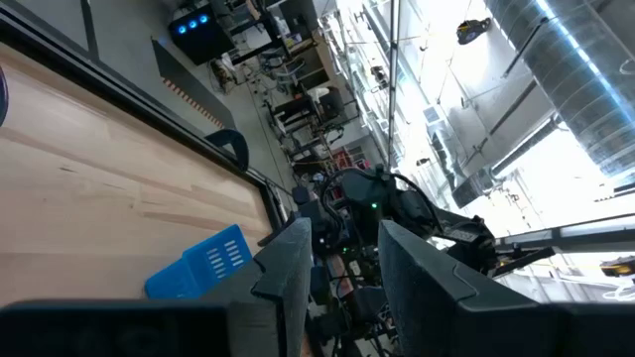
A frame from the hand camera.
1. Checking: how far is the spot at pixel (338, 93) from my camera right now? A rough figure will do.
approx. 4.36 meters
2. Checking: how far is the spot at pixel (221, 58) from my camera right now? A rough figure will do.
approx. 3.72 meters
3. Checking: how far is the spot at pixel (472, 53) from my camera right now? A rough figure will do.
approx. 3.52 meters
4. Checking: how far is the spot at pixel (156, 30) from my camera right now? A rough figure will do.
approx. 2.67 meters
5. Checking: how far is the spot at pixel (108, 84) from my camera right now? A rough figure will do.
approx. 0.36 meters
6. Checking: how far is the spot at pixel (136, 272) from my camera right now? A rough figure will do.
approx. 0.30 meters
